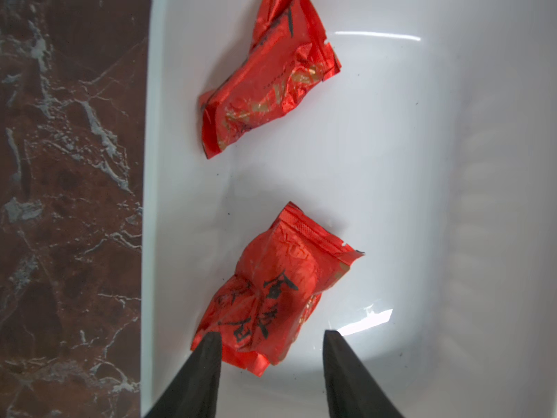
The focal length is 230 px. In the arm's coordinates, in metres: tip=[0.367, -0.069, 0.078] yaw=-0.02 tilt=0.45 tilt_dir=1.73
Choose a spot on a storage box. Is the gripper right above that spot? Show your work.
Storage box: pixel (444, 173)
Spot straight below the gripper: (274, 318)
Gap right in the image ≈ 0.099 m
Gap up in the image ≈ 0.068 m
Image right, in the arm's axes = (cos(yaw), sin(yaw)) = (cos(-0.02), sin(-0.02)) = (1.000, -0.020)
Image up, in the arm's axes = (-sin(yaw), cos(yaw)) = (0.020, 1.000)
Move = gap right × image right + gap up × image up = 0.099 × (1.000, -0.020) + 0.068 × (0.020, 1.000) = (0.100, 0.066) m
Target = tip + move = (0.367, -0.069) + (0.100, 0.066) = (0.467, -0.003) m
Length of the move = √(0.100² + 0.066²) = 0.120 m
Lined up (within 0.02 m)? 0.120 ≥ 0.02, so no
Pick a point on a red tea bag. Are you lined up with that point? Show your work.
Red tea bag: pixel (274, 286)
Spot straight below the gripper: (274, 318)
Gap right in the image ≈ 0.000 m
Gap up in the image ≈ 0.015 m
Image right, in the arm's axes = (cos(yaw), sin(yaw)) = (cos(-0.02), sin(-0.02)) = (1.000, -0.020)
Image up, in the arm's axes = (-sin(yaw), cos(yaw)) = (0.020, 1.000)
Move = gap right × image right + gap up × image up = 0.000 × (1.000, -0.020) + 0.015 × (0.020, 1.000) = (0.000, 0.015) m
Target = tip + move = (0.367, -0.069) + (0.000, 0.015) = (0.367, -0.054) m
Length of the move = √(0.000² + 0.015²) = 0.015 m
Lined up (within 0.02 m)? 0.015 < 0.02, so yes
